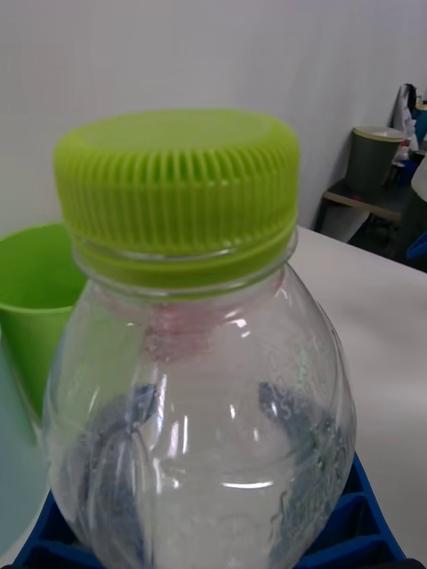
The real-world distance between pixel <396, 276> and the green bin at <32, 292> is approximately 72.1 centimetres.
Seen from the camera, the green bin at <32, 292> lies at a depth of 42.3 centimetres.
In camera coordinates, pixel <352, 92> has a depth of 124.5 centimetres.
